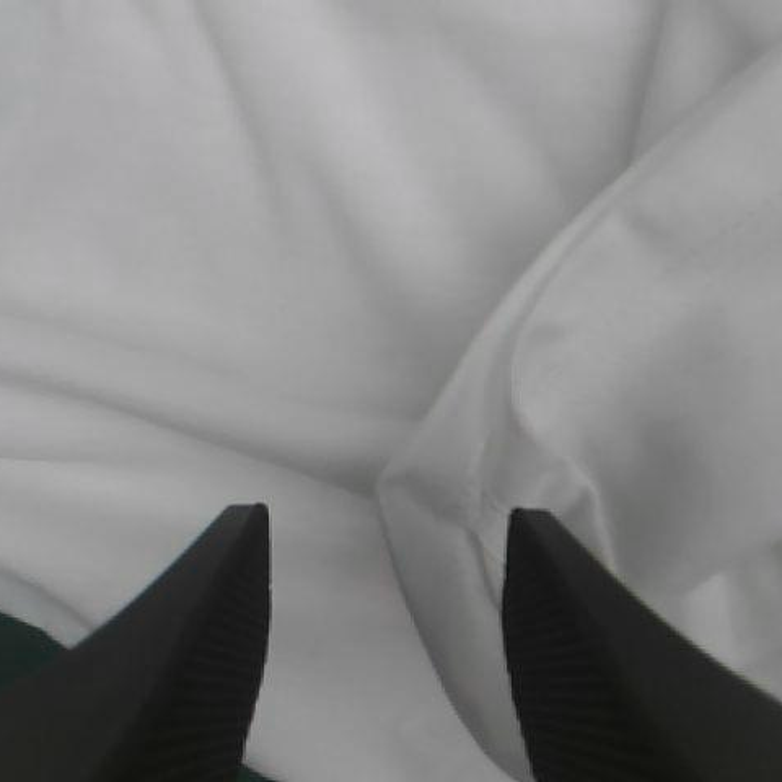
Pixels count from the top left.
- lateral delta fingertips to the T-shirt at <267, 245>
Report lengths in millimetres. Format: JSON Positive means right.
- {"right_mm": -22}
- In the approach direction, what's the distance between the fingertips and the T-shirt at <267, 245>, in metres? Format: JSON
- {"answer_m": 0.047}
